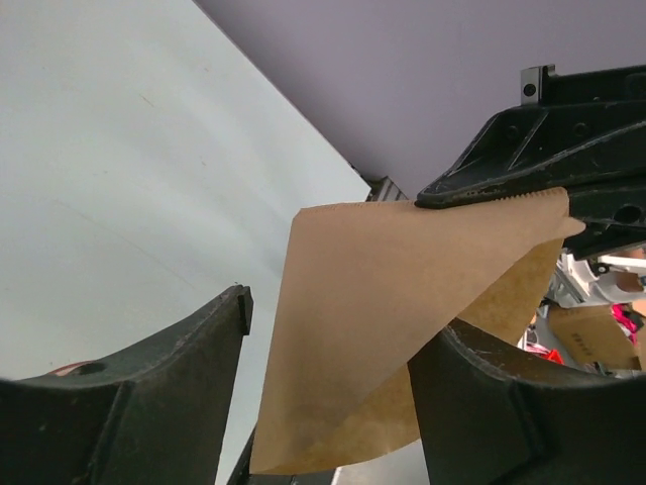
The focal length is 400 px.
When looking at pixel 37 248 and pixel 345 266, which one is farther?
pixel 37 248

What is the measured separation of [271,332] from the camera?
1.868ft

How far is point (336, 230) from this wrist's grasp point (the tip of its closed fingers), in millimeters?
27

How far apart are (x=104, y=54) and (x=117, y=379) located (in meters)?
0.630

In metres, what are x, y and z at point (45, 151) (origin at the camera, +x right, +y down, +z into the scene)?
(-0.330, -0.111, 0.458)

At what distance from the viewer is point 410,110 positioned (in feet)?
2.518

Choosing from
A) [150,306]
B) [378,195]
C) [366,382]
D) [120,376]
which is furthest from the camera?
[378,195]

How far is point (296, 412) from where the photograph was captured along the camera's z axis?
5.57 inches

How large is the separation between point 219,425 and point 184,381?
37 mm

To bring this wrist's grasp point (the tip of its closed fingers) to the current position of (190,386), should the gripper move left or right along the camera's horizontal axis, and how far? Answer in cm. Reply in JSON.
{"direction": "left", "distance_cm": 2.9}

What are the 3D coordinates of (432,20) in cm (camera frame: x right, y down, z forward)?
(17.6, -37.2, 64.9)

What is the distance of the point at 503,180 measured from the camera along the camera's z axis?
0.156 metres

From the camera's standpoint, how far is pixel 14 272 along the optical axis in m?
0.401

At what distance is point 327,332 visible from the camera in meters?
0.142

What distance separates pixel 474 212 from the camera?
0.154m

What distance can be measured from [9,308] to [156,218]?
18.7cm

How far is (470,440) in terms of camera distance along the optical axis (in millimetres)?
79

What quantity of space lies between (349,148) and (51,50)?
550 mm

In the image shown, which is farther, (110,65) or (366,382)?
(110,65)

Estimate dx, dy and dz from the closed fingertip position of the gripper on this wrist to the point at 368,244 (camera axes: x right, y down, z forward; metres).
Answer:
(0.018, -0.018, 0.002)

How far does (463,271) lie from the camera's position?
0.432 feet

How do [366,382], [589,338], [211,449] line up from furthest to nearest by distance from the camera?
[589,338] > [366,382] > [211,449]

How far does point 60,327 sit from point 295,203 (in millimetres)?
392

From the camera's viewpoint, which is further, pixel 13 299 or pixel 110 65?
pixel 110 65

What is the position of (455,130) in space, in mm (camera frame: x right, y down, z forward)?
(250, -222, 762)

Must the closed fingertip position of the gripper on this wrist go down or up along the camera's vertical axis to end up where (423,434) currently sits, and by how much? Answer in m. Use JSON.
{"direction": "down", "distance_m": 0.038}

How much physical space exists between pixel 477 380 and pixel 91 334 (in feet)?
1.500
